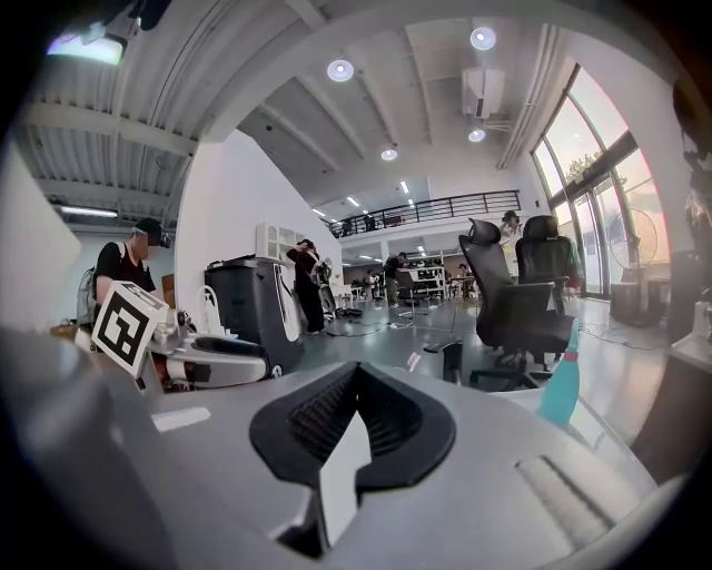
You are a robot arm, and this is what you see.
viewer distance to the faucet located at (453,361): 1.0 feet.
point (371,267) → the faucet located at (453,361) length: 25.3 feet.
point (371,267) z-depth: 26.1 feet.
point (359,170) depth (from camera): 20.1 feet.
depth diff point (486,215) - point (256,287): 10.4 feet.
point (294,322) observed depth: 5.3 feet.
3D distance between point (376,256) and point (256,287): 22.4 feet.
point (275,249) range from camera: 8.7 feet.
